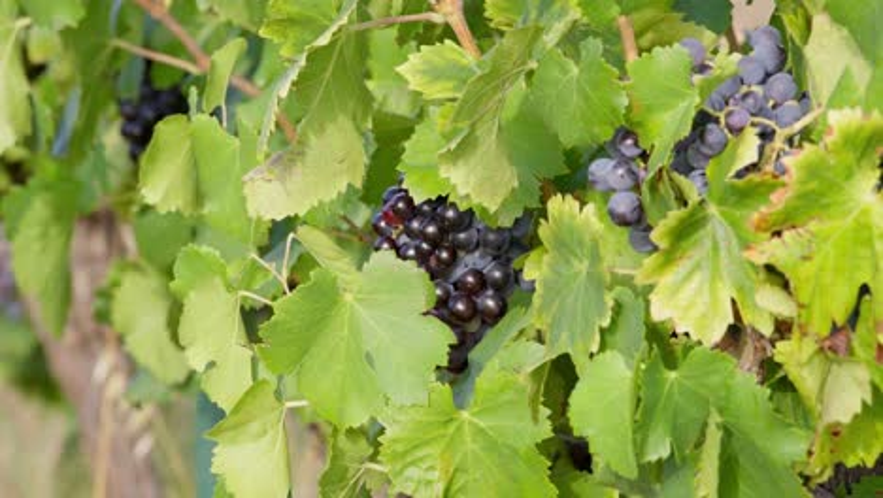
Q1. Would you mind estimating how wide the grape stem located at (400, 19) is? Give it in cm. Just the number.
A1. 0.4

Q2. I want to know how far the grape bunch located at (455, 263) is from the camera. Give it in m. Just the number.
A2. 1.296

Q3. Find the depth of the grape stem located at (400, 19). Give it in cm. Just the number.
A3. 128.1

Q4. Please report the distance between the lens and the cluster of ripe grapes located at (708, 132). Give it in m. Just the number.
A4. 1.193

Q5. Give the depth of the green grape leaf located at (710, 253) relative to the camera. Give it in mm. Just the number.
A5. 1167

